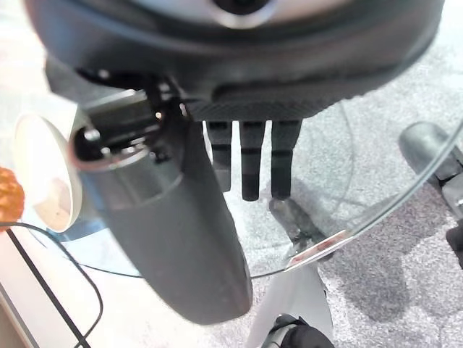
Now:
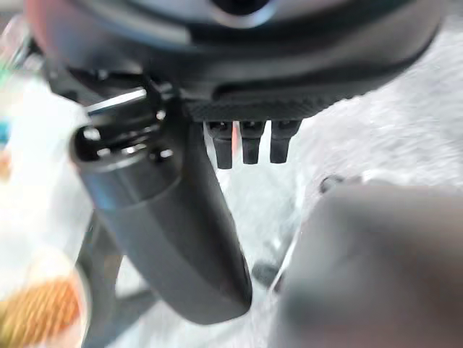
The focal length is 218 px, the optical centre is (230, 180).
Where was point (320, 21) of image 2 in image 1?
on the gripper
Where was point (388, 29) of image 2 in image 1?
on the gripper
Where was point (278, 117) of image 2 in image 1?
on the gripper
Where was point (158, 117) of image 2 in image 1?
on the gripper
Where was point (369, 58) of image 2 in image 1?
on the gripper
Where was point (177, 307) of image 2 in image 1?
on the gripper
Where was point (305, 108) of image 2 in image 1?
on the gripper
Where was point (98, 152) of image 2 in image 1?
on the gripper
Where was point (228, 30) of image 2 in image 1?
on the gripper
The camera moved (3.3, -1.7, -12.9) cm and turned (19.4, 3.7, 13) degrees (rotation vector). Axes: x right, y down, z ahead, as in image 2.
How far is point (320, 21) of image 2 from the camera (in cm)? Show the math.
Same point in image 1: it moves with the camera, so can't triangulate
Depth ≈ 3.8 cm
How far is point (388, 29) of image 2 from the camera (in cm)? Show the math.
Same point in image 1: it moves with the camera, so can't triangulate
Depth ≈ 4.0 cm
